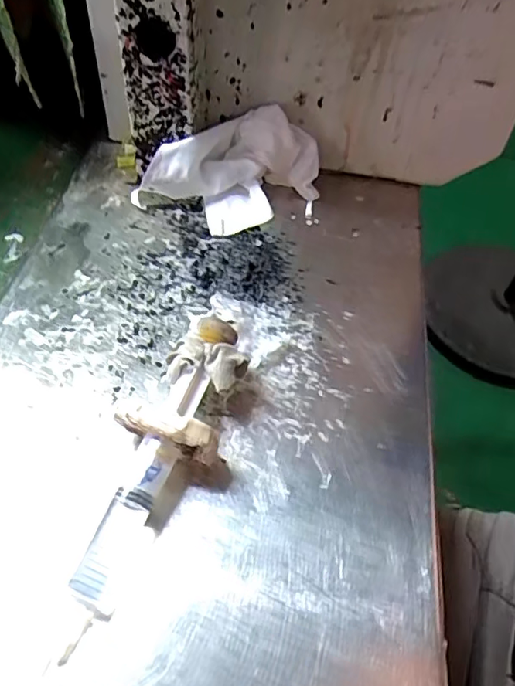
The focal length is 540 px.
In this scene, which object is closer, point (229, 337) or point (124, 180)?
point (229, 337)

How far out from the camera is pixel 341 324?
11.98 inches

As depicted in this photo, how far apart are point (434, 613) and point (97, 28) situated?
36.3 cm

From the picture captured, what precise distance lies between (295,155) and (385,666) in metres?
0.295

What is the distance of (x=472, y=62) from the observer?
316 millimetres

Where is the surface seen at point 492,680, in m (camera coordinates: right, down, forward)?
(0.151, 0.217, 0.348)

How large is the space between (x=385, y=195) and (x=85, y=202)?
204 mm

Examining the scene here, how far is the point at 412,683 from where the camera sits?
0.669 feet

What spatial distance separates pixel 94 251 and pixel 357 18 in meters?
0.199

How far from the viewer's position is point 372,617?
216 mm

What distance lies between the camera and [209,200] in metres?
0.354

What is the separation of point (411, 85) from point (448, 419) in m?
0.924

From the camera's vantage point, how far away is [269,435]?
0.850 ft

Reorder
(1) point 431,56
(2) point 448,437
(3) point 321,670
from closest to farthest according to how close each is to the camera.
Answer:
(3) point 321,670 < (1) point 431,56 < (2) point 448,437

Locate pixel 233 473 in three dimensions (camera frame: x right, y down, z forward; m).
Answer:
(-0.011, 0.059, 0.248)

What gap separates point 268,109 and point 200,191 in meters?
0.067

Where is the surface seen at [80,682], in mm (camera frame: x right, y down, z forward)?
(-64, 123, 196)

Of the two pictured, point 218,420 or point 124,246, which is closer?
point 218,420

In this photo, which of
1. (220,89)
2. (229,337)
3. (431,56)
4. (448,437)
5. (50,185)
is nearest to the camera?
(229,337)

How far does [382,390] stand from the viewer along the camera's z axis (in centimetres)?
28.0

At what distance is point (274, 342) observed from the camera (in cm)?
28.9

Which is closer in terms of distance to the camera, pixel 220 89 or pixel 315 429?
pixel 315 429

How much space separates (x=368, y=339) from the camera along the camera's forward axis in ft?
0.978
